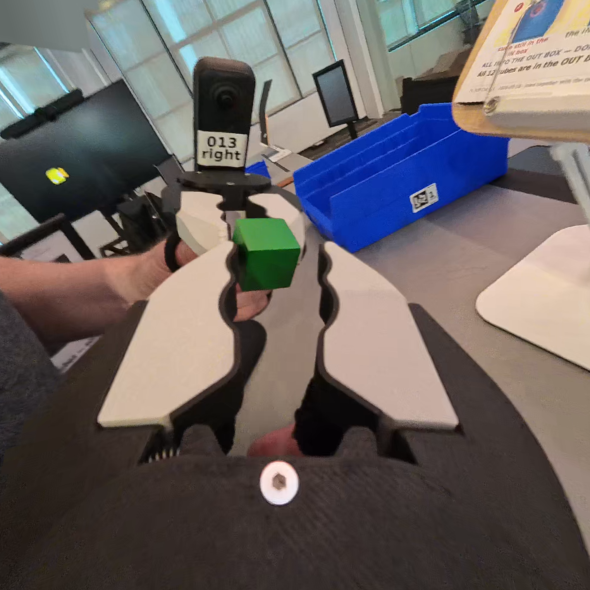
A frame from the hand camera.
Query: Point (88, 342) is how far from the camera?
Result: 61.6 cm
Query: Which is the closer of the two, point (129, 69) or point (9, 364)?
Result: Point (9, 364)
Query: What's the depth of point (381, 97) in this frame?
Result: 469.3 cm
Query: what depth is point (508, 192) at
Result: 43.6 cm
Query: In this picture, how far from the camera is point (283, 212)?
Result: 19.0 cm
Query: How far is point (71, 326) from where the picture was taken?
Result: 32.2 cm
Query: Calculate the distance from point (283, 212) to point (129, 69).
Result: 531.9 cm
